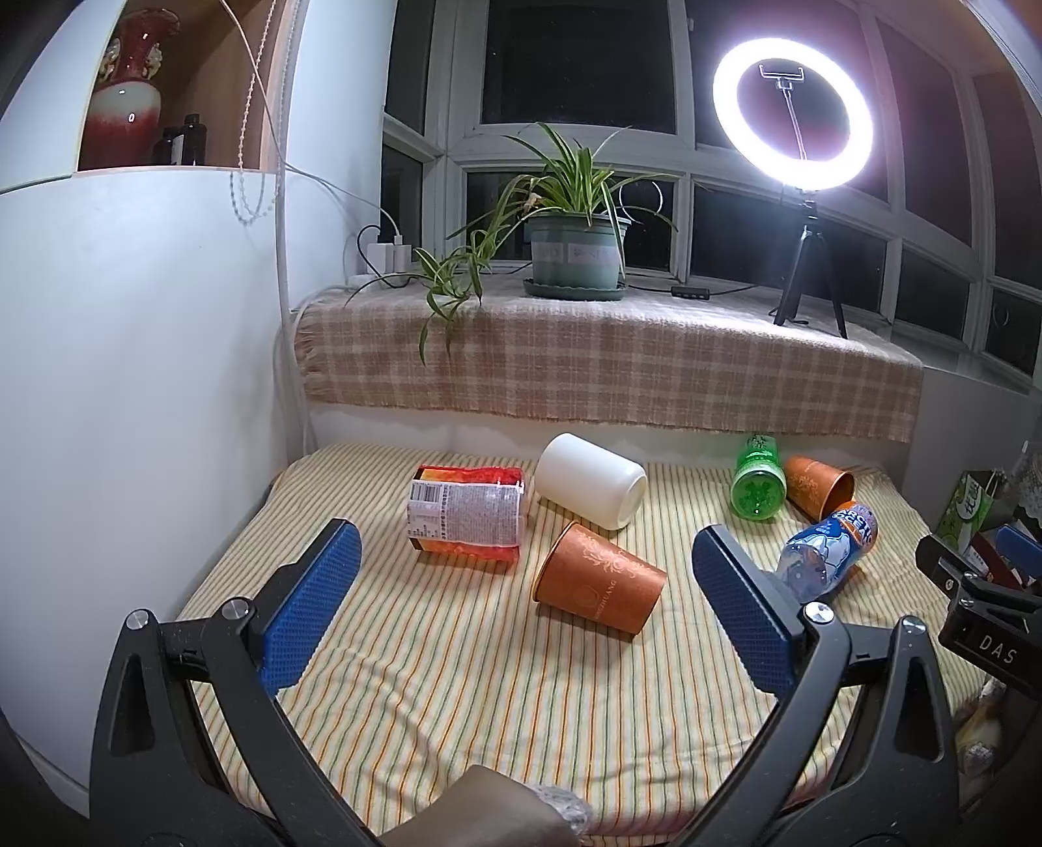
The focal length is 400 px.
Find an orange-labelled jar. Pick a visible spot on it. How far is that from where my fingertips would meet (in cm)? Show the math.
Where the fingertips would meet: pixel (521, 518), depth ≈ 13.1 cm
Orange-labelled jar: pixel (466, 515), depth ≈ 31.3 cm
Forward = object depth - fingertip depth = 31.3 - 13.1 = 18.2 cm
Right of the fingertips ≈ -4.4 cm
Down from the fingertips ≈ 4.7 cm
Straight-line distance = √(forward² + right² + down²) = √(18.2² + (-4.4)² + 4.7²) = 19.3 cm
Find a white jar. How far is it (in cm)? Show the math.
Location: (590, 479)
Opposite edges: (574, 513), (606, 449)
Apparent size = √((606 - 574)² + (513 - 449)²) = 72 px
Real size ≈ 7.0 cm
Distance = focal length × real size / apparent size = 400 × 7.0 / 72 = 38.9 cm
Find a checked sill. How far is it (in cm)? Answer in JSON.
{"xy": [606, 372], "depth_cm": 45.2}
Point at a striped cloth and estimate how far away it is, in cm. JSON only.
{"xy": [456, 685], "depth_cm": 22.5}
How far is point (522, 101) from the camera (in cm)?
93.7
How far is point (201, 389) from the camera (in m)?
0.34
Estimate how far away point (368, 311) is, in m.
0.46
